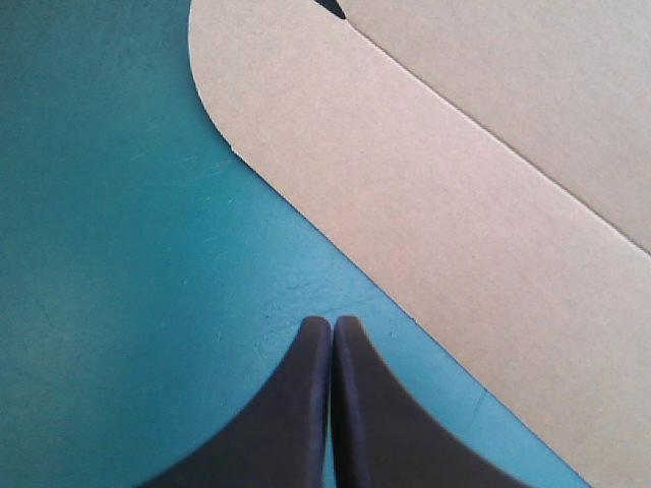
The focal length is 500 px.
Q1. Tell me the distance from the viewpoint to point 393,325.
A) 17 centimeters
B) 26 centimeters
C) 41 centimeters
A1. B) 26 centimeters

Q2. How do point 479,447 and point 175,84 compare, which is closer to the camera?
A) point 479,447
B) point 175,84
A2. A) point 479,447

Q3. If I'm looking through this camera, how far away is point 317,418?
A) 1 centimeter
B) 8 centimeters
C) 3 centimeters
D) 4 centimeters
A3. B) 8 centimeters

